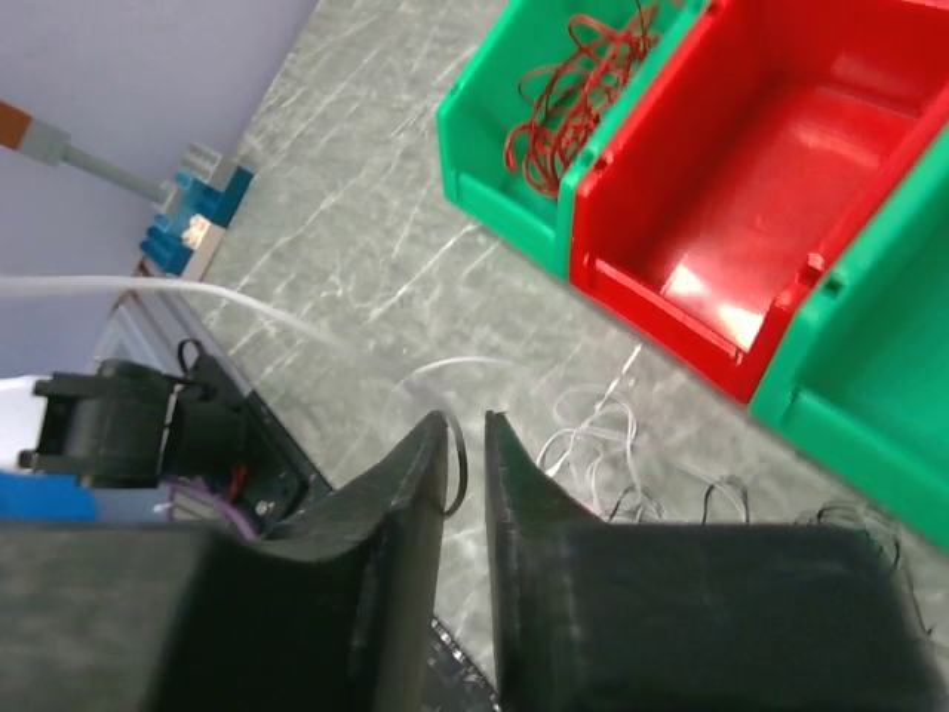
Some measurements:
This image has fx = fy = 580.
Sideways distance, fingertips to the glossy red bin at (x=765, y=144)?
a: 16.1 cm right b: 16.1 cm left
a
The glossy red bin — how far ahead of the fingertips along the approach axis?
a: 35.5 cm b: 22.0 cm
b
